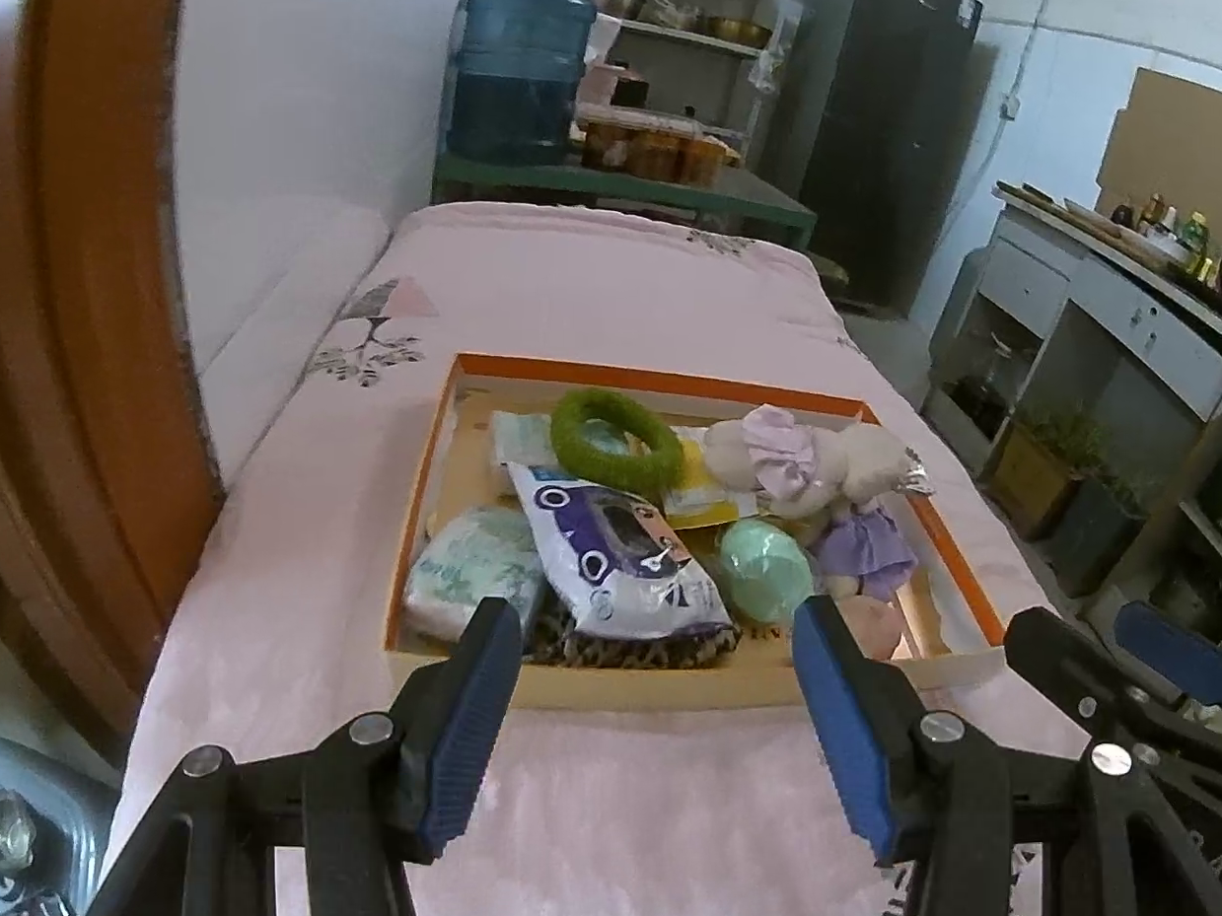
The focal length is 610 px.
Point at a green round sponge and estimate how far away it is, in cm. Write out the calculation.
Position in the image: (648, 472)
Edges: (551, 420), (683, 463)
Apparent span = sqrt((683 - 551)^2 + (463 - 420)^2) = 139 px
Actual span: about 7.1 cm
Depth = focal length * actual span / apparent span = 610 * 7.1 / 139 = 31.2 cm
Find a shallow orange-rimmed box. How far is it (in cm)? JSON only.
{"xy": [944, 610], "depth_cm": 31.9}
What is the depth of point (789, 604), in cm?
27.1
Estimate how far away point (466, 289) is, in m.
0.540
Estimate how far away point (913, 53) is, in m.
1.778
